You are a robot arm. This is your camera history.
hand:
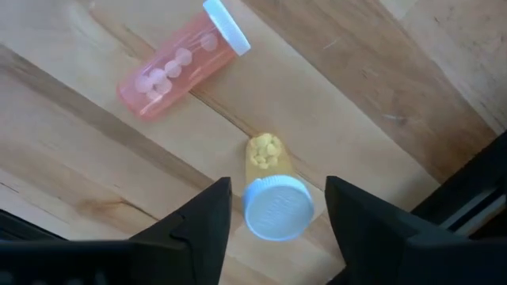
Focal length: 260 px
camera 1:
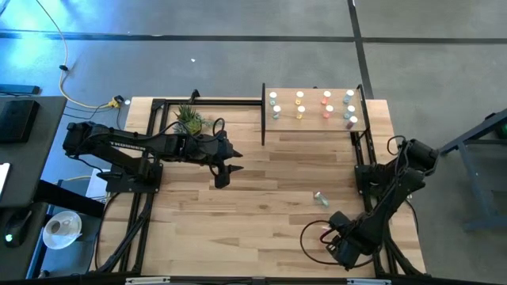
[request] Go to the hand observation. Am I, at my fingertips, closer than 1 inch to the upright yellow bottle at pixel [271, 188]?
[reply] Yes.
